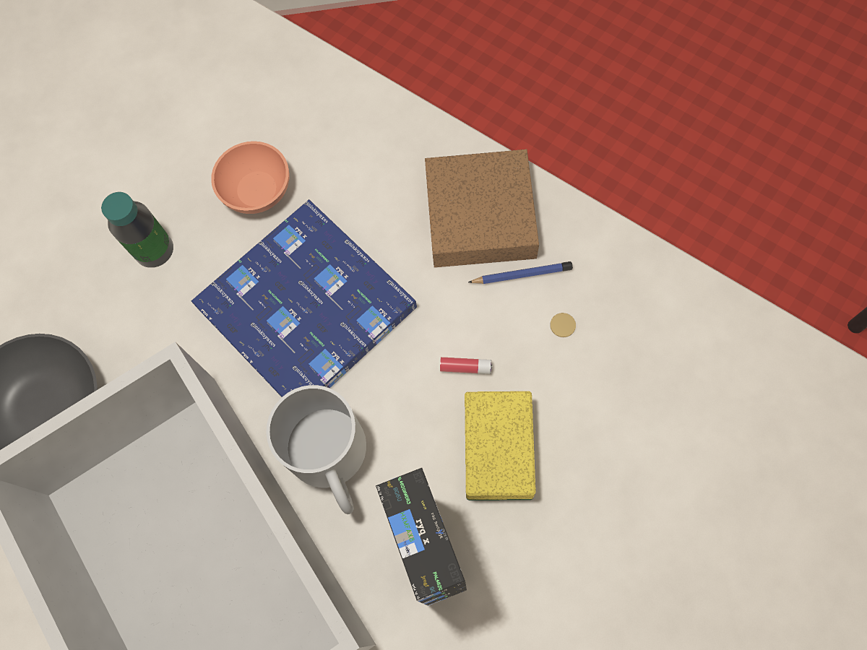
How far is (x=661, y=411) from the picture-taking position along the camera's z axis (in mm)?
830

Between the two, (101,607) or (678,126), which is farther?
(678,126)

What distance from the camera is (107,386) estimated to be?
2.415ft

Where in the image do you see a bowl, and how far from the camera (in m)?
(40,382), 0.862 m

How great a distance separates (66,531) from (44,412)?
4.80 inches

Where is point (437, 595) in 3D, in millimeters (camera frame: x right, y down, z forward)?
(3, 209, 665)

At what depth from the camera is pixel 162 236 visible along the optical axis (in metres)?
0.878

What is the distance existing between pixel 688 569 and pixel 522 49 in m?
1.296

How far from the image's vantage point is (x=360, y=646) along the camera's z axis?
667mm

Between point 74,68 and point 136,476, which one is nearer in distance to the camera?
point 136,476

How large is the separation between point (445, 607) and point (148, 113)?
0.623 m

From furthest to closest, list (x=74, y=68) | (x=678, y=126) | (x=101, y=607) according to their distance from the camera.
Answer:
1. (x=678, y=126)
2. (x=74, y=68)
3. (x=101, y=607)

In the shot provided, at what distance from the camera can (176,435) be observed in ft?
2.754

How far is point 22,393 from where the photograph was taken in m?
0.859

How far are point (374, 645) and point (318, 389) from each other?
9.16 inches

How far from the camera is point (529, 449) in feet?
2.586

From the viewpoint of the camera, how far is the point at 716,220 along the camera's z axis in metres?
1.652

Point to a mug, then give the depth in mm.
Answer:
(318, 439), 831 mm

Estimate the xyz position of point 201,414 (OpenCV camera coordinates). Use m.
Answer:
(-0.227, 0.088, 0.845)
